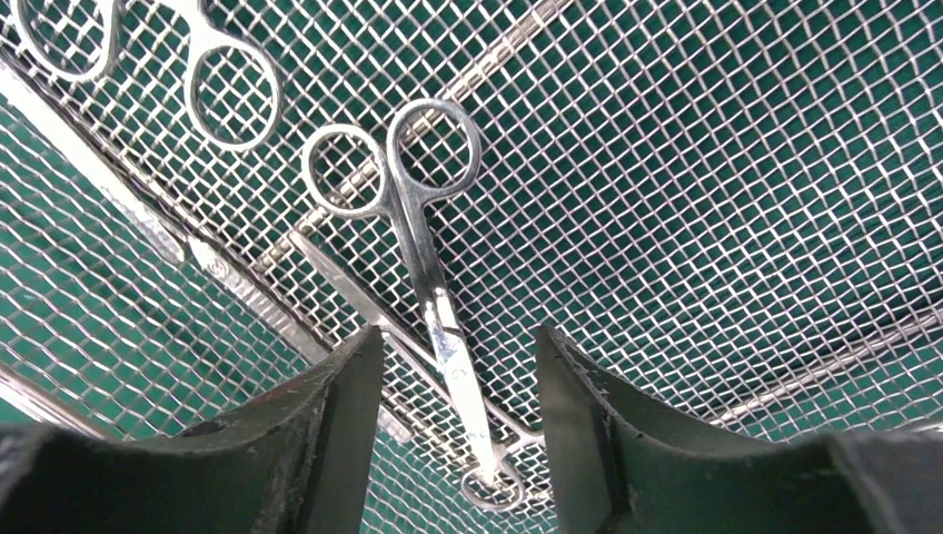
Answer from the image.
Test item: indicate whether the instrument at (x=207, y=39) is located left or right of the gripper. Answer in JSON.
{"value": "left"}
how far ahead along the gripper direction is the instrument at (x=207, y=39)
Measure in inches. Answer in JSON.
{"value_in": 2.0}
